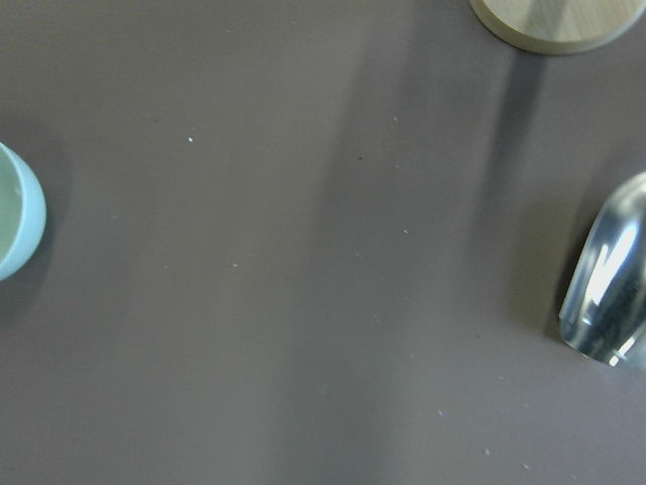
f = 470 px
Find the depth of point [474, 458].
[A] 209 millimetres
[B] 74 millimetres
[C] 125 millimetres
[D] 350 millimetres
[D]
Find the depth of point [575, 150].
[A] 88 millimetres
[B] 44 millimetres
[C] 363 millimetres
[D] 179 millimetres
[C]
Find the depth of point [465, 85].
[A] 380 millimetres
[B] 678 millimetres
[A]
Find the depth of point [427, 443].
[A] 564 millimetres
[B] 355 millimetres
[B]
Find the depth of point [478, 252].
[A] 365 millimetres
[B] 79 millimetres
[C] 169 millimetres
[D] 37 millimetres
[A]
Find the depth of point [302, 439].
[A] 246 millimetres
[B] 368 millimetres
[B]
